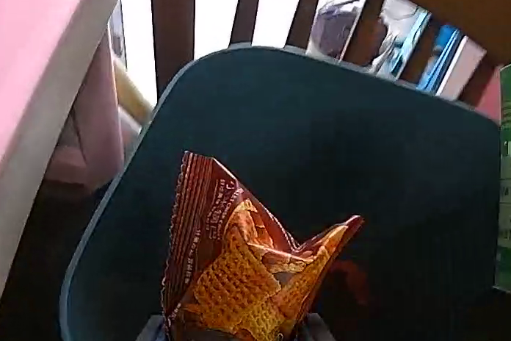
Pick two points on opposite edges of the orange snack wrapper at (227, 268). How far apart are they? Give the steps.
Real size ≈ 4.0 cm
Endpoints: (169, 245), (312, 301)
Size in pixels = √((312 - 169)² + (301 - 245)²) = 154 px
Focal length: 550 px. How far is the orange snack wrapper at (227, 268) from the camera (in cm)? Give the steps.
Distance = focal length · real size / size in pixels = 550 · 4.0 / 154 = 14.3 cm
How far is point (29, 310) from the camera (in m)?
0.498
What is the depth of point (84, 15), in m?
0.342
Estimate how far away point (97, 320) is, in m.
0.230
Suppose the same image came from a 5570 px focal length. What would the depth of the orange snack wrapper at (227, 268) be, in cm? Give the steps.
Distance = focal length · real size / size in pixels = 5570 · 4.0 / 154 = 144.7 cm
